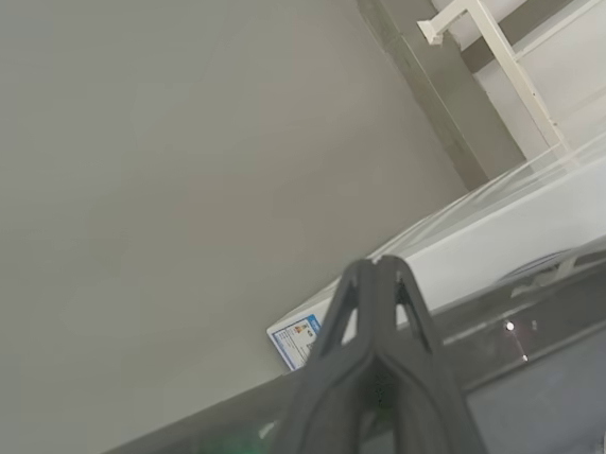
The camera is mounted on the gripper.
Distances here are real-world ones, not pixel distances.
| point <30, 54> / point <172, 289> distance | 34.3 centimeters |
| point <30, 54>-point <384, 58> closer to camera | point <30, 54> |
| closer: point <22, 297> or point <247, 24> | point <22, 297> |
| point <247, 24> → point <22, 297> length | 54.1 centimeters |
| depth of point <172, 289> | 70.9 centimeters |
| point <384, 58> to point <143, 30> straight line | 50.1 centimeters |
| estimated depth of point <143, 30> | 79.3 centimeters |
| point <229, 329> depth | 73.9 centimeters |
